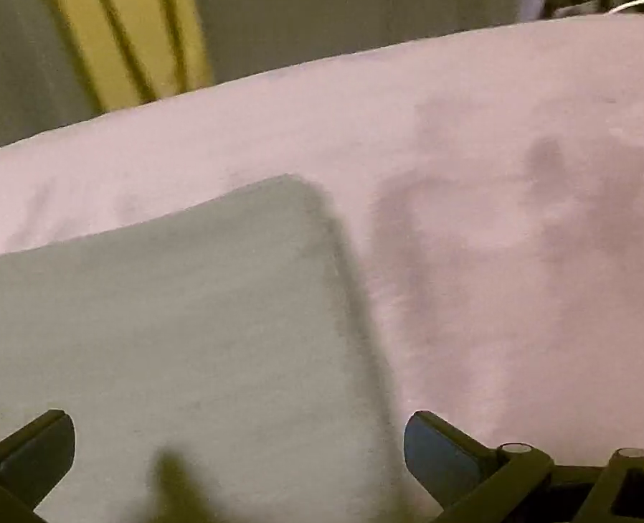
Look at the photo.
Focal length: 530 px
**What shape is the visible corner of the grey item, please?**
The corner is rounded.

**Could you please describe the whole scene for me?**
A smooth grey item with a rounded corner lies on a large, soft-looking pink surface. Dark gripper fingers reach in from the bottom edge, and something yellow with dark stripes shows against a grey background at the top.

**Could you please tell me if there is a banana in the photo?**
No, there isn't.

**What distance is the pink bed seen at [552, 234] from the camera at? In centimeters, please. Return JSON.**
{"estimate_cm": 24.1}

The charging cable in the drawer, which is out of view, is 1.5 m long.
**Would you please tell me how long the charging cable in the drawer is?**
1.5 m

